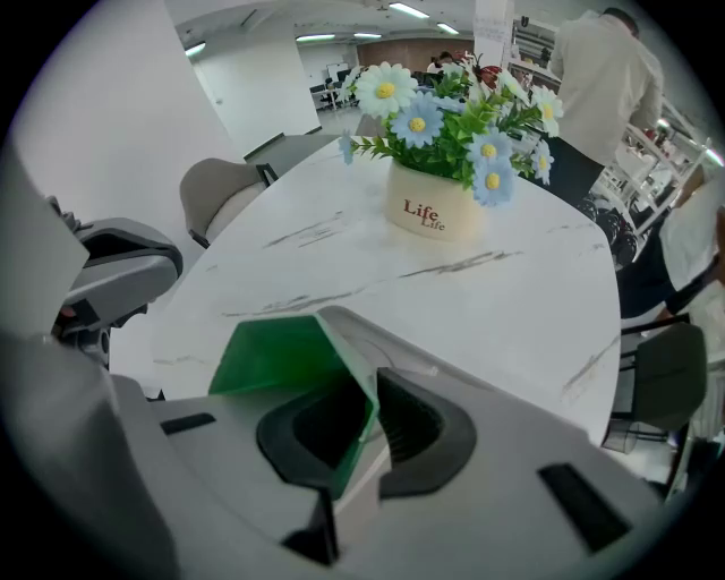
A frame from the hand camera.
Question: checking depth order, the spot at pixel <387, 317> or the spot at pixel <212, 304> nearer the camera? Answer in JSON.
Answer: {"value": "spot at pixel <387, 317>"}

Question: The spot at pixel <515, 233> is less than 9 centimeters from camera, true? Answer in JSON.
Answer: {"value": false}

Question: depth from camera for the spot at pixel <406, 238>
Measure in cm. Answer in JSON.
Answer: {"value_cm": 20.8}

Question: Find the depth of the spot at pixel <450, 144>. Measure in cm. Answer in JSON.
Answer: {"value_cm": 9.5}

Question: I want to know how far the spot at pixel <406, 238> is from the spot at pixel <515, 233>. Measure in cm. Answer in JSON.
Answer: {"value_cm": 16.3}

